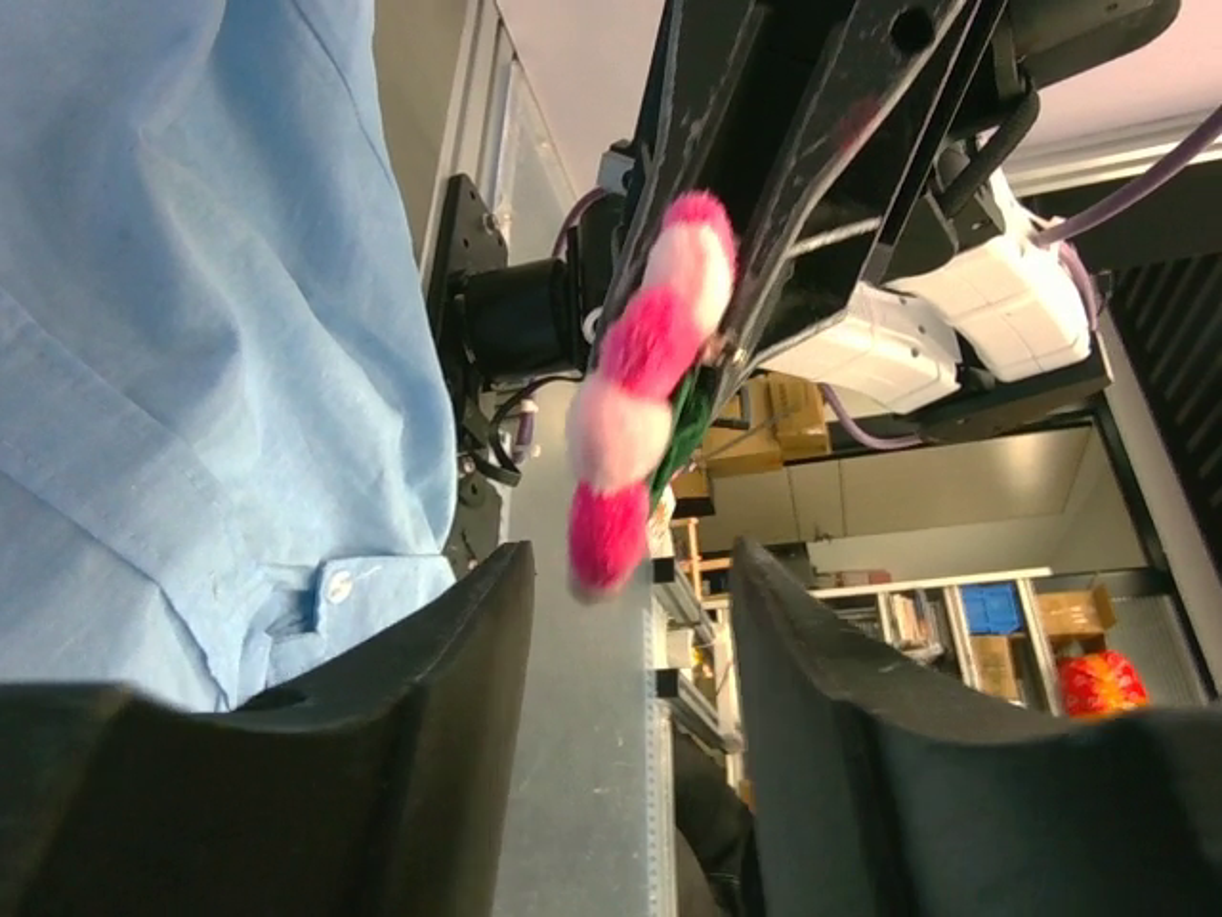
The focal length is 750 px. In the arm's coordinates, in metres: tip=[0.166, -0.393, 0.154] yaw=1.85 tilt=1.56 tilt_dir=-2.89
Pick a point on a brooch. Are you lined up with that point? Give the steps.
Brooch: pixel (640, 373)
Where the gripper would land if lowered straight down: (165, 628)
Gap right in the picture: about -0.054 m (as if seen from straight overhead; perspective puts the point's pixel right of the landing spot)
Gap up in the picture: about -0.006 m (as if seen from straight overhead; perspective puts the point's pixel above the landing spot)
Picture right, in the arm's axes = (cos(yaw), sin(yaw)) = (cos(1.85), sin(1.85)) = (-0.276, 0.961)
Picture up, in the arm's axes = (-sin(yaw), cos(yaw)) = (-0.961, -0.276)
Move = gap right * picture right + gap up * picture up = -0.054 * (-0.276, 0.961) + (-0.006) * (-0.961, -0.276) = (0.021, -0.050) m
Goal = tip + move = (0.166, -0.393) + (0.021, -0.050) = (0.187, -0.443) m
Distance to move = sqrt(0.021^2 + (-0.050)^2) = 0.054 m
Lined up (within 0.02 m)? 0.054 >= 0.02, so no
